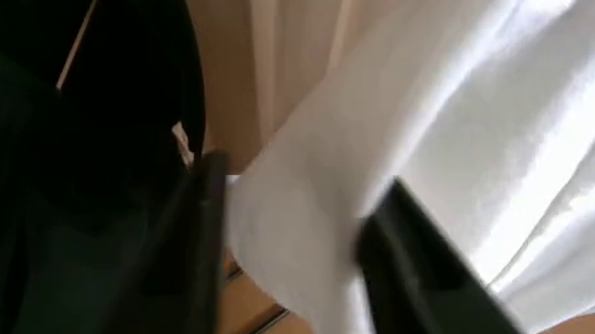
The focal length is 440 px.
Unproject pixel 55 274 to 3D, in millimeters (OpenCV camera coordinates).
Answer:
(-144, 64, 245)

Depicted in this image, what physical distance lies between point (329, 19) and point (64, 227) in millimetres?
737

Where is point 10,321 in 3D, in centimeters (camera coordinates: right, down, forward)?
(-15.6, 8.4, 21.8)

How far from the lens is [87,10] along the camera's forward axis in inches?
13.00

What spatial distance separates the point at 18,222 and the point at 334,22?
0.78m

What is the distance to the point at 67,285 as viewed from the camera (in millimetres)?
253

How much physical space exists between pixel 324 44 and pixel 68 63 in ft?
2.21

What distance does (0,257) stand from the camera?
8.36 inches

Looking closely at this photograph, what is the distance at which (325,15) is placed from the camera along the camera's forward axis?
2.848 ft

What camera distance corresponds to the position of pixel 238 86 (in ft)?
2.97

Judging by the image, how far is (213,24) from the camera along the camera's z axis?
75.3 centimetres

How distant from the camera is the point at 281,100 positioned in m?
1.01

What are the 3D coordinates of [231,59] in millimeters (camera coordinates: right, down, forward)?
(-127, -208, 841)

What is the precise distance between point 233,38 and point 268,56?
0.10 metres

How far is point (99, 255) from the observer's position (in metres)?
0.28

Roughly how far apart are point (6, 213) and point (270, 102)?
2.639 feet

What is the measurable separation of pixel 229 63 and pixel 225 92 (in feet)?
0.25

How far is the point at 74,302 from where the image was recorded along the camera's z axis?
0.26 m
